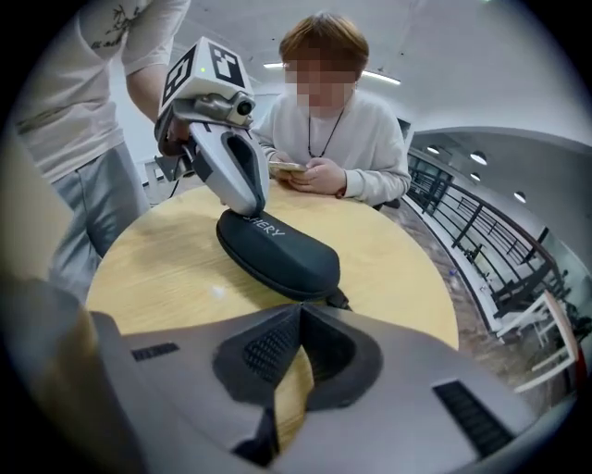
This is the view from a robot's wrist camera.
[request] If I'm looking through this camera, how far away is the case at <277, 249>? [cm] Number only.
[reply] 11.2
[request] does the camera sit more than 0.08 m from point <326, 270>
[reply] yes
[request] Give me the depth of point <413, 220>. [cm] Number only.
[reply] 233.0
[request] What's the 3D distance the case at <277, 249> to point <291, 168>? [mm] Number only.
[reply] 237
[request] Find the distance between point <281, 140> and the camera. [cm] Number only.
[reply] 48.4
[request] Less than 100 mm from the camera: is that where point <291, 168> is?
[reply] no
